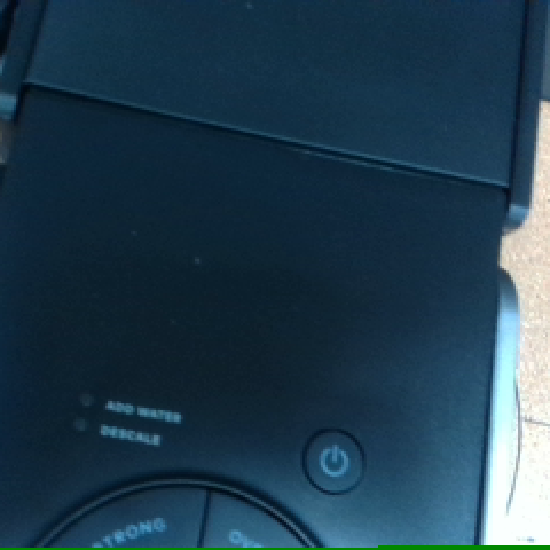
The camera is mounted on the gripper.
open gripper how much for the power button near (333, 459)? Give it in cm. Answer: 1.1
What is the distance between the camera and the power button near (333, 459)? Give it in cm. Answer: 13.8
